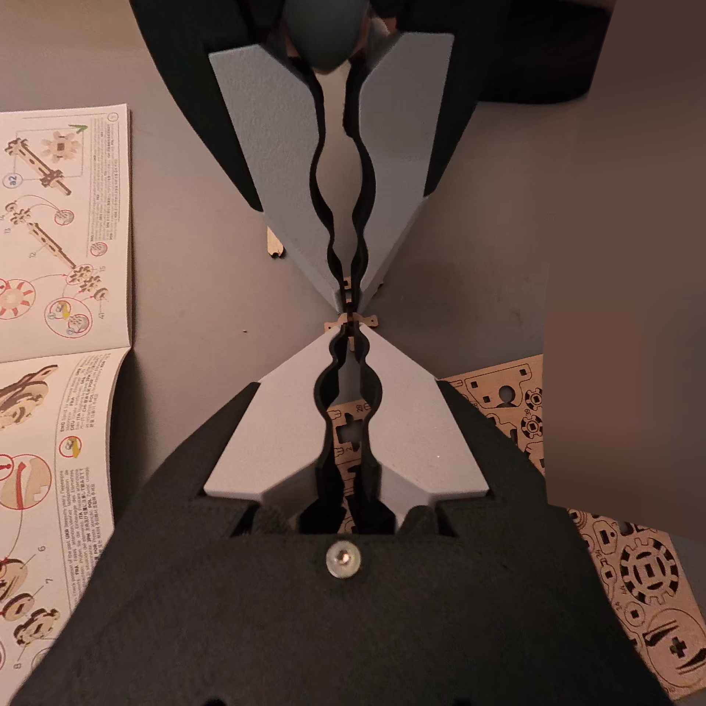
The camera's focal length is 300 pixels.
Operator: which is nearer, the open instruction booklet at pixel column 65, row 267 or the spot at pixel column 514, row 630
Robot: The spot at pixel column 514, row 630
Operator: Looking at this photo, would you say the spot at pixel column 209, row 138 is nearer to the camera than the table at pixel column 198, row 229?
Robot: Yes
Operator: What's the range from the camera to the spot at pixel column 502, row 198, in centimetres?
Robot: ~18.8 centimetres
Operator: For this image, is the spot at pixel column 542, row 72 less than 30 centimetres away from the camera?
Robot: Yes
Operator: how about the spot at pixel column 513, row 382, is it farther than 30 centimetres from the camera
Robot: No
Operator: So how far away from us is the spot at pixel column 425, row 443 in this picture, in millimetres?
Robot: ~75 millimetres
